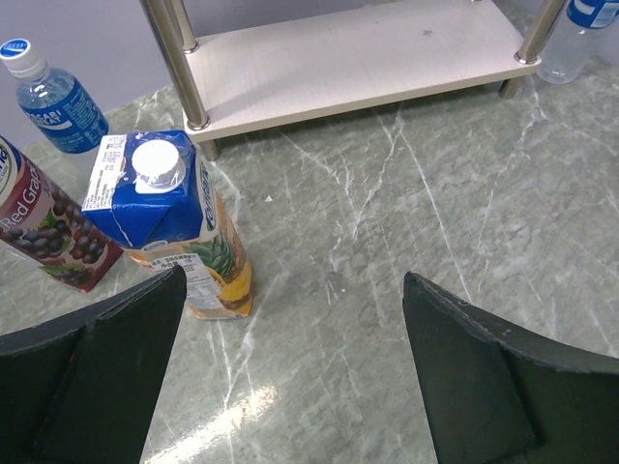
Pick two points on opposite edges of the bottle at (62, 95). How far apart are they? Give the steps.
True size ≈ 6.2 cm
Endpoints: (33, 121), (79, 81)
Size in the image = sqrt((79 - 33)^2 + (121 - 81)^2) = 61 px
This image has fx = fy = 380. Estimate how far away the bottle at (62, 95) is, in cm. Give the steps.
Distance from the camera = focal length * true size / size in the image = 380 * 6.2 / 61 = 38.6 cm
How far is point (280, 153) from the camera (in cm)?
54.3
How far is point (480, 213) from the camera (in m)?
0.485
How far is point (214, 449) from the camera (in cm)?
36.7
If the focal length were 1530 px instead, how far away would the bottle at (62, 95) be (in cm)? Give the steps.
Distance from the camera = focal length * true size / size in the image = 1530 * 6.2 / 61 = 155.5 cm
